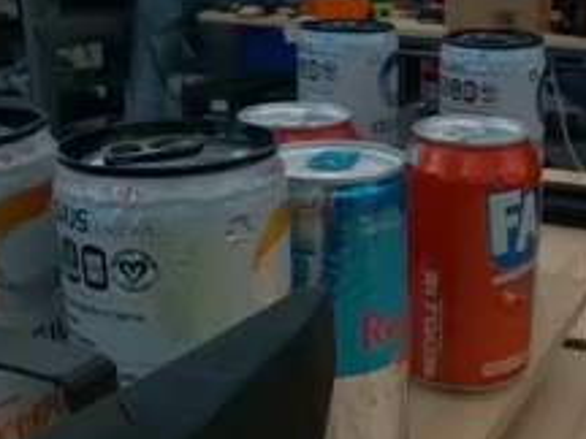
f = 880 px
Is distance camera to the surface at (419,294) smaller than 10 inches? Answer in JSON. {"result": false}
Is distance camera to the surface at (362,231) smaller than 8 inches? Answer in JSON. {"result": false}
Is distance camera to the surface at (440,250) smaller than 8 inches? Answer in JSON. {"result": false}
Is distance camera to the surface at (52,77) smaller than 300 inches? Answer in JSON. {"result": true}
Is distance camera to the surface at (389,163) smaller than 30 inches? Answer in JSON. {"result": true}
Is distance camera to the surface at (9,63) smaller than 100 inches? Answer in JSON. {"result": false}
